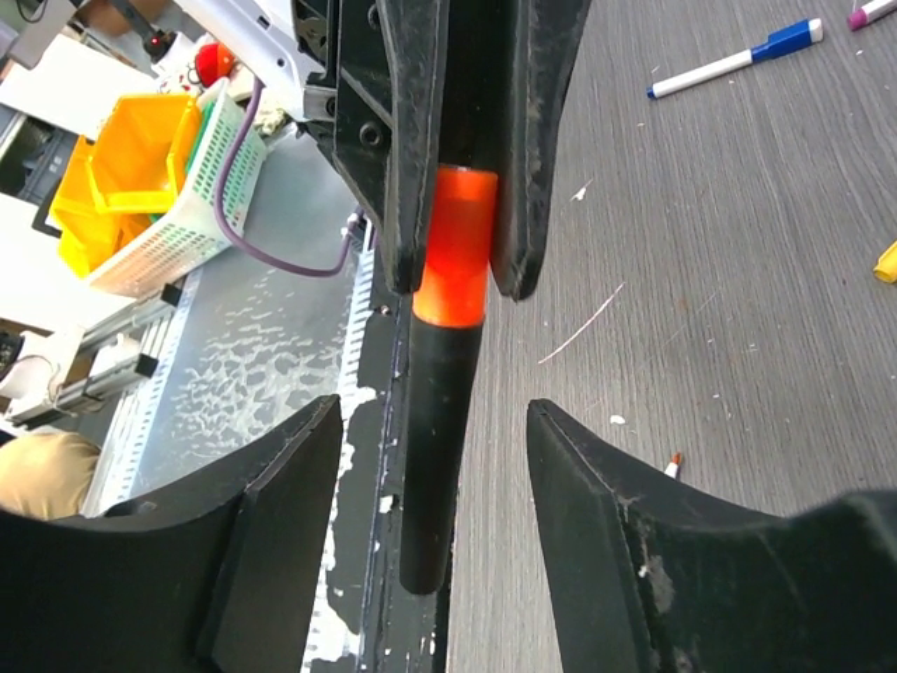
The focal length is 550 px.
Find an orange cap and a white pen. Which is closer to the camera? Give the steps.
Orange cap: pixel (450, 300), depth ≈ 11.5 cm
White pen: pixel (805, 34), depth ≈ 35.8 cm
Comparison: 11.5 < 35.8
Closer: orange cap
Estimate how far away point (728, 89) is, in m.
0.39
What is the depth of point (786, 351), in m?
0.29
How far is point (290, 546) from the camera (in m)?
0.10
